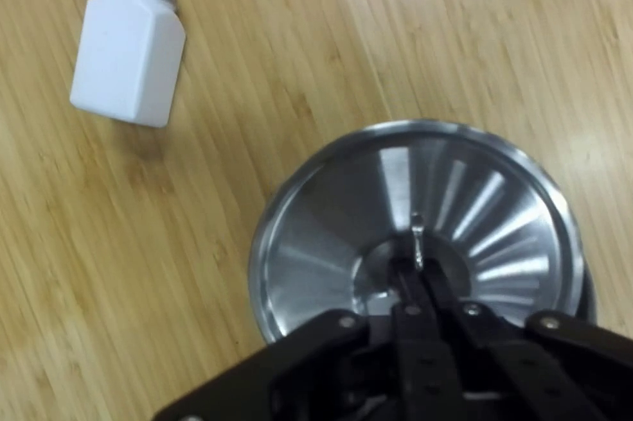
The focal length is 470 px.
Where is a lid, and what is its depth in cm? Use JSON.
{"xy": [398, 192], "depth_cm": 17.2}
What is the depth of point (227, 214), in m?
0.268
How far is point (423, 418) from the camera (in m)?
0.078
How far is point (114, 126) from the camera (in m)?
0.271
